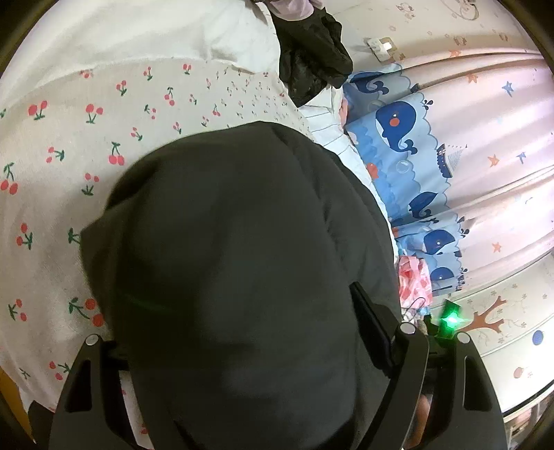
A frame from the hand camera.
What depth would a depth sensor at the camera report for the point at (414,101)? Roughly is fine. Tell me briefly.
The camera is separated from the point at (414,101) by 70 centimeters.
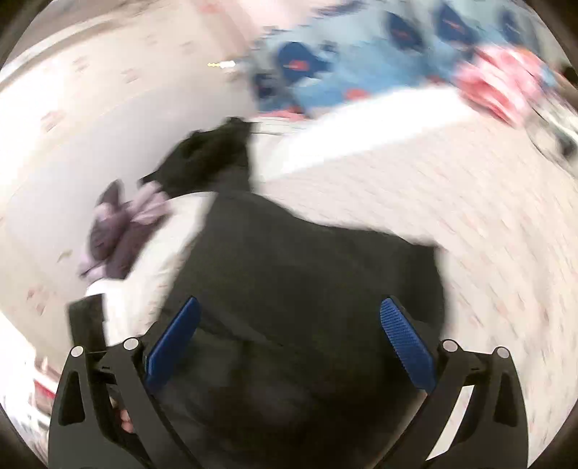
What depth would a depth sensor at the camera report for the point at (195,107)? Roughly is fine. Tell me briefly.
The camera is separated from the point at (195,107) by 110 centimeters.
